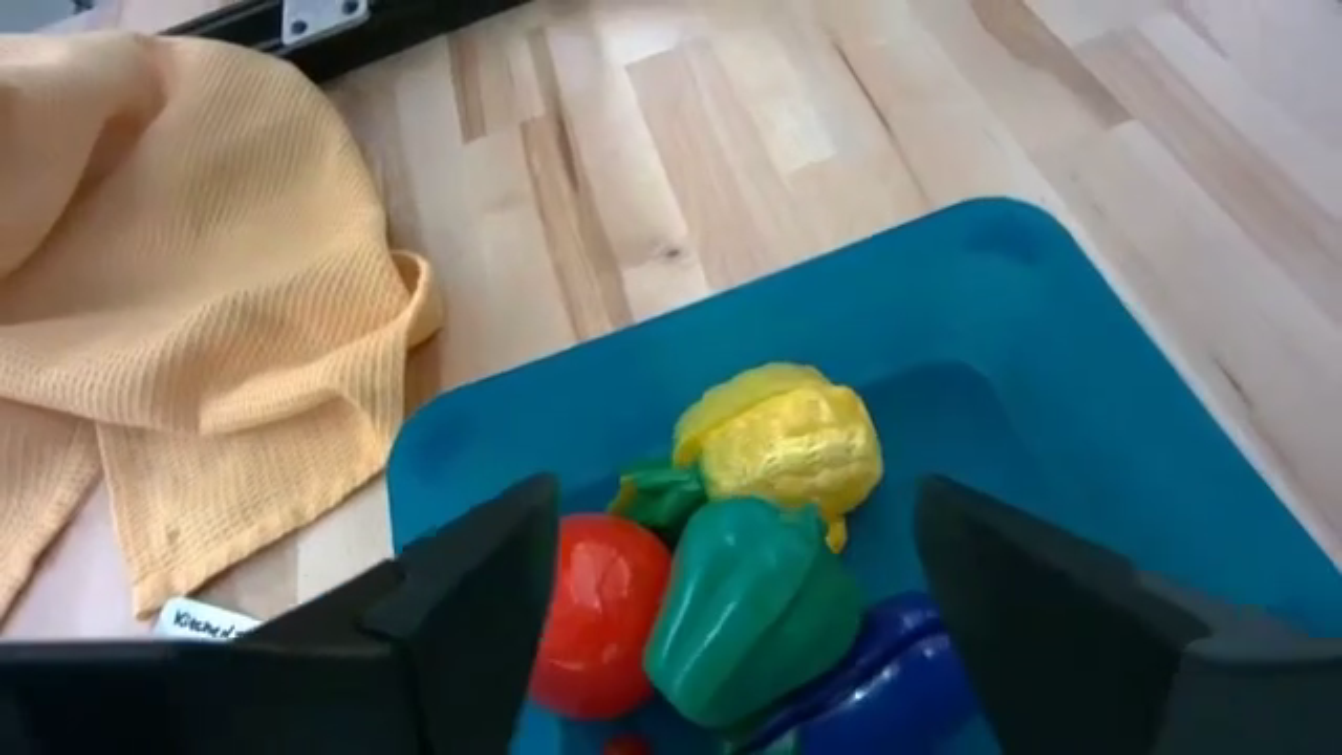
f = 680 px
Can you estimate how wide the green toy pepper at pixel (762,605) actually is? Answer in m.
About 0.051 m across.
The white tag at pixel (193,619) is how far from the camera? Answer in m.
I'd estimate 0.248 m.
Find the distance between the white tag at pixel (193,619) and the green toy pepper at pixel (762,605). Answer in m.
My estimate is 0.221 m.
